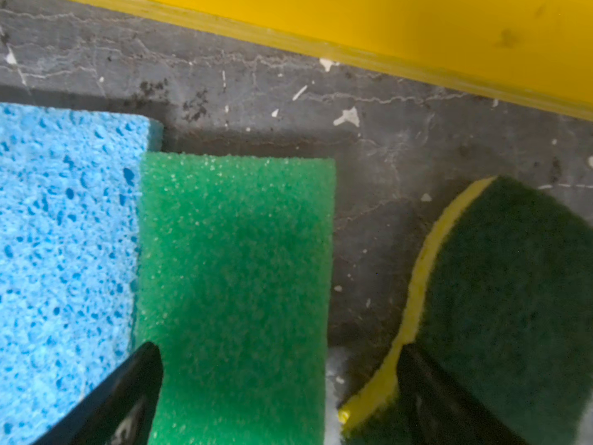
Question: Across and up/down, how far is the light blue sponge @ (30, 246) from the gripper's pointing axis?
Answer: left 88 mm; up 27 mm

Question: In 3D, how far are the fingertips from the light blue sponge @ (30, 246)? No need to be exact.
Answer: 95 mm

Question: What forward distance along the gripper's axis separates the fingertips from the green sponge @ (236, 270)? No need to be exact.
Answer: 14 mm

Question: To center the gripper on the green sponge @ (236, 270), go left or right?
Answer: left

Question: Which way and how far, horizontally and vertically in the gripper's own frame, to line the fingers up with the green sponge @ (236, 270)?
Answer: left 14 mm; up 23 mm

